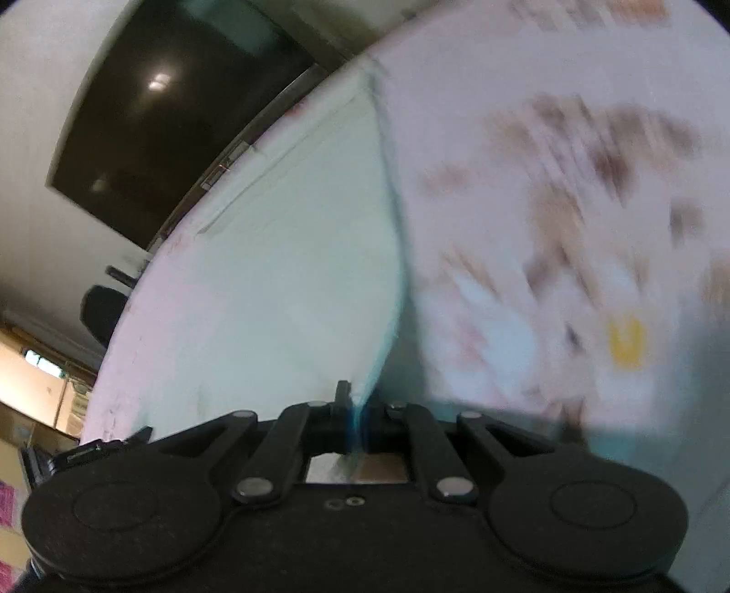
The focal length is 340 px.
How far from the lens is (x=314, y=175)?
0.362m

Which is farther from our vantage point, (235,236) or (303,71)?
(303,71)

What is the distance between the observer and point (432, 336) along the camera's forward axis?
0.162 m

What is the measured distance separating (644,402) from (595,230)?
0.082 metres

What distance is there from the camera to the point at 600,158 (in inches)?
5.48

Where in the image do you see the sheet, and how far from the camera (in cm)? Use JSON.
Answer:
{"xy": [570, 228], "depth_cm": 13.8}

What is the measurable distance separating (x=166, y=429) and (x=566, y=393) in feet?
1.177

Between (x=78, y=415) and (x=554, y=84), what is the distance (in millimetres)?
3981

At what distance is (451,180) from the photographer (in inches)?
8.26

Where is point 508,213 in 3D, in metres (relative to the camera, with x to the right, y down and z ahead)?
(0.081, -0.052, 0.167)

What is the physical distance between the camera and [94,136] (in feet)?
2.876

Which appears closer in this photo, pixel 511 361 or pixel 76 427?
pixel 511 361

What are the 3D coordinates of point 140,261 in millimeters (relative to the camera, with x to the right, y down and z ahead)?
(-1343, -299, 1783)

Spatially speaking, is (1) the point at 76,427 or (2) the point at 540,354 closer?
(2) the point at 540,354

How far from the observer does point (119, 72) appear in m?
0.712

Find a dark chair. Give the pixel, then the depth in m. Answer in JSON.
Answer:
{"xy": [102, 315], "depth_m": 1.962}

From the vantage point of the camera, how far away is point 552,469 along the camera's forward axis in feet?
0.185

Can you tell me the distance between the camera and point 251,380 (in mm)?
244

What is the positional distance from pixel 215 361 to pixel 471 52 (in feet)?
1.431
